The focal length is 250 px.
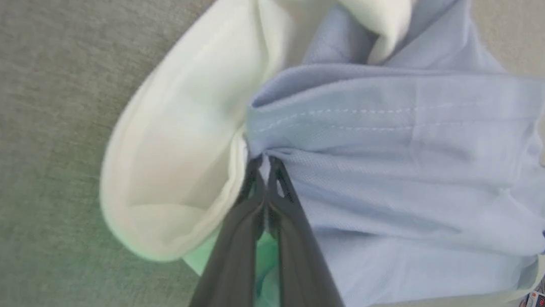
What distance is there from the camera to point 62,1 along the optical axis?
6.6 centimetres

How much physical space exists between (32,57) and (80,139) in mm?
28

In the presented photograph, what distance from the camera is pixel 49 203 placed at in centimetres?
7.9

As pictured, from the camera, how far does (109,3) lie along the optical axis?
0.072 metres

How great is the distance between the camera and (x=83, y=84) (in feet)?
0.245

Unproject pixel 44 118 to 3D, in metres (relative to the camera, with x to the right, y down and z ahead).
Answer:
(-0.073, -0.011, 0.072)

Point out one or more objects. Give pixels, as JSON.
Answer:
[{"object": "white sleeve panel", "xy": [176, 167]}]

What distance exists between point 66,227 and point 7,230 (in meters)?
0.018

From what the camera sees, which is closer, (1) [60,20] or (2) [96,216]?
(1) [60,20]

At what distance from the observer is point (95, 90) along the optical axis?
77 millimetres

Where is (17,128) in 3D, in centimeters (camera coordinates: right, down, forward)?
(-8.0, -0.8, 6.9)

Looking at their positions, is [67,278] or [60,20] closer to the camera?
[60,20]

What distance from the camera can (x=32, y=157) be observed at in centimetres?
7.3

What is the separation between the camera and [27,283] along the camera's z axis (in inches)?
3.28

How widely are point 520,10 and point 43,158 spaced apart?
0.303m

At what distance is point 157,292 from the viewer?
110 mm

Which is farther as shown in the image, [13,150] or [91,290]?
[91,290]
